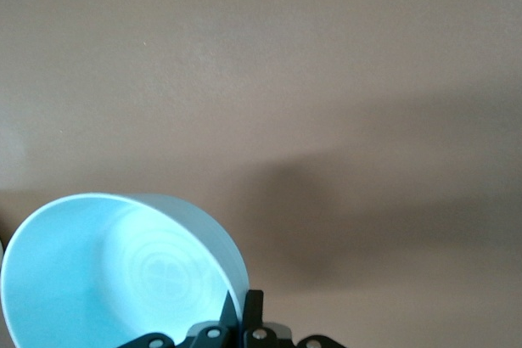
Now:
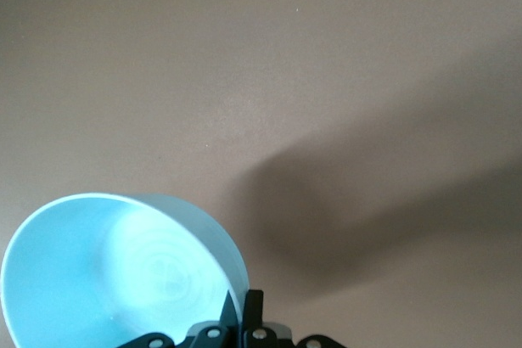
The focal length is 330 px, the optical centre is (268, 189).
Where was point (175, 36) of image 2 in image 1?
[39, 26]
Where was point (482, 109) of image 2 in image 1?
[268, 168]
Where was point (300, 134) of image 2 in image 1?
[136, 146]
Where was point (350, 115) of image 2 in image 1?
[175, 143]
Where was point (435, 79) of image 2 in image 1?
[239, 135]
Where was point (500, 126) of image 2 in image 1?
[278, 184]
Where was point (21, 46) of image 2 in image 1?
out of view
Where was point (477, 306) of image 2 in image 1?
hidden
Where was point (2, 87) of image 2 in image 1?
out of view
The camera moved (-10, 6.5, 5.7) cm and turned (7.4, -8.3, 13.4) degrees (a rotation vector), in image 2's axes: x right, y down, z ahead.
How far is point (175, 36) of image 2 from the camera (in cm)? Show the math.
Same point in image 1: (39, 26)
Lens distortion: small
With the camera's turn undone = (39, 26) rotated by (-7.4, 8.3, -13.4) degrees = (89, 131)
Parallax in y = 131 - 36 = 95 px
Pixels from centre = 131 - 189 = -58 px
Depth = (focal length · move down - pixels from centre · move ahead) / parallax = (330 · 6.5 - (-58) · 5.7) / 95 = (2145 - (-330.6)) / 95 = 2475.6 / 95 = 26.1 cm
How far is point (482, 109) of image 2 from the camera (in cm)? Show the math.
Same point in image 1: (268, 168)
Lens distortion: small
With the camera's turn undone = (268, 168) rotated by (-7.4, 8.3, -13.4) degrees = (316, 205)
Parallax in x = 316 - 482 = -166 px
Pixels from centre = 316 - 268 = 48 px
Depth = (focal length · move right - pixels from centre · move ahead) / parallax = (330 · (-10) - 48 · 5.7) / (-166) = (-3300 - 273.6) / (-166) = -3573.6 / (-166) = 21.5 cm
